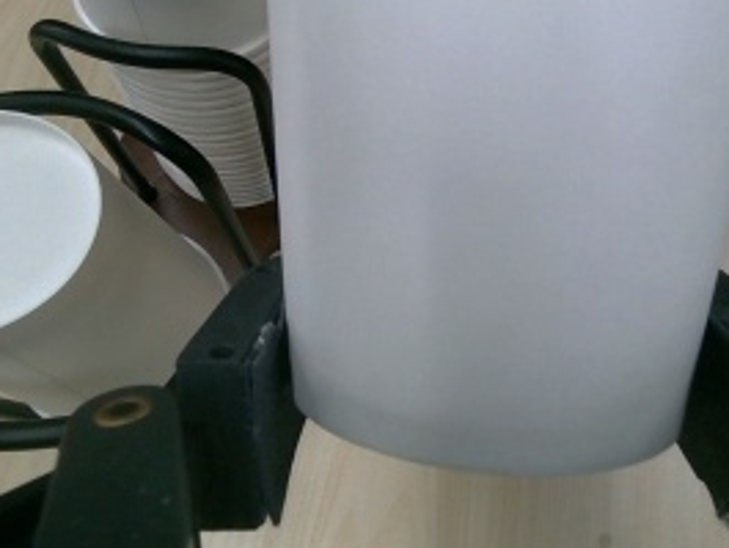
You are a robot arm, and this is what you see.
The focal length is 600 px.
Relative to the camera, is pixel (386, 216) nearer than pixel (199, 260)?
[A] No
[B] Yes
[B] Yes
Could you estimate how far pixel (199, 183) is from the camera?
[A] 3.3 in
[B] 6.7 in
[B] 6.7 in
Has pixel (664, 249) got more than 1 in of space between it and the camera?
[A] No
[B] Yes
[B] Yes
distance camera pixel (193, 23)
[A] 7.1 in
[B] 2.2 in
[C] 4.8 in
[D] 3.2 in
[A] 7.1 in
